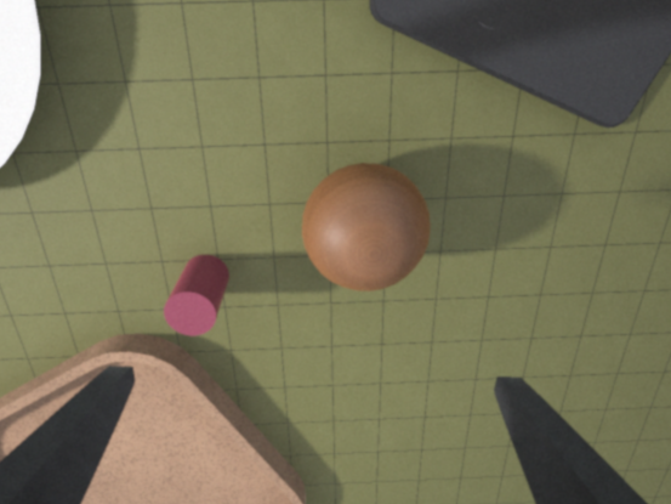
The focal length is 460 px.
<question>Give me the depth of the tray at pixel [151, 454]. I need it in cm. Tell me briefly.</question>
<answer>That's 34.5 cm.</answer>
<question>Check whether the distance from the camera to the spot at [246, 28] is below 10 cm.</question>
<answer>no</answer>
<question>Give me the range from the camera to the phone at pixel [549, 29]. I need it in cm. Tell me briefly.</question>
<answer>It's 23.1 cm away.</answer>
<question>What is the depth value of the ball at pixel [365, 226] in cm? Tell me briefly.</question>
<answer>That's 21.0 cm.</answer>
